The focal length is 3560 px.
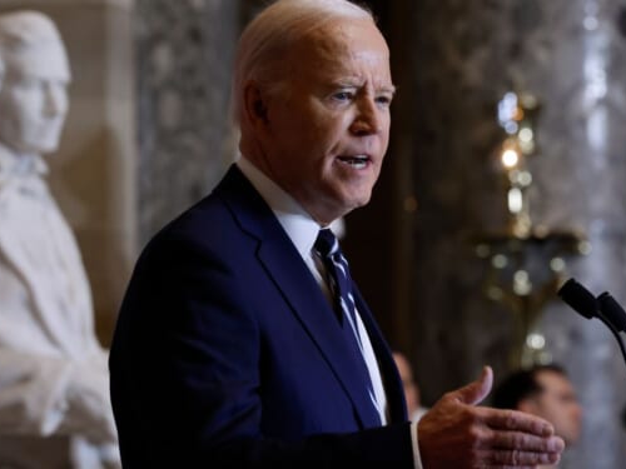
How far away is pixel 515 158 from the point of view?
1423 centimetres

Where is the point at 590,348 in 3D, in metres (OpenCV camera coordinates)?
(1.16, 0.47, 14.83)

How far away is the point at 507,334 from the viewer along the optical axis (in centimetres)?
1499

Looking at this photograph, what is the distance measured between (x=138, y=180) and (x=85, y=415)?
4601 millimetres

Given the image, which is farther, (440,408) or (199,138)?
(199,138)

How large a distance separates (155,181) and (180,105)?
0.37 m

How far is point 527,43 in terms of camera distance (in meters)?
14.8

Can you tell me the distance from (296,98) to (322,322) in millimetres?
380

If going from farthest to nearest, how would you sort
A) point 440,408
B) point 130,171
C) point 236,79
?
point 130,171, point 236,79, point 440,408

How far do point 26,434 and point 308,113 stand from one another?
16.1 ft

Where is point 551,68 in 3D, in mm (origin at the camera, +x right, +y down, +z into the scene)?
(991, -692, 14784)

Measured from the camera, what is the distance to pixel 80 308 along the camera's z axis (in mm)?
11363

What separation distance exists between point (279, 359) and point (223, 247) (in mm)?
217

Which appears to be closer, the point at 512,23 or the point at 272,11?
the point at 272,11

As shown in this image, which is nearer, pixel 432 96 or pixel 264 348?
pixel 264 348

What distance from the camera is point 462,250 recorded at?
15083 millimetres

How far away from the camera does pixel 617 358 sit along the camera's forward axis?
14892mm

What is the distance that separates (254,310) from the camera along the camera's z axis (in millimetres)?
5520

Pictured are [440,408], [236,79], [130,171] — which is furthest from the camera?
[130,171]

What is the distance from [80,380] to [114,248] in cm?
426

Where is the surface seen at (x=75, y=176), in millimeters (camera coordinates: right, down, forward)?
(-964, -234, 14466)

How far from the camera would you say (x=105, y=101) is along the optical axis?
1458cm

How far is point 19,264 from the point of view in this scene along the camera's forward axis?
11.0 m
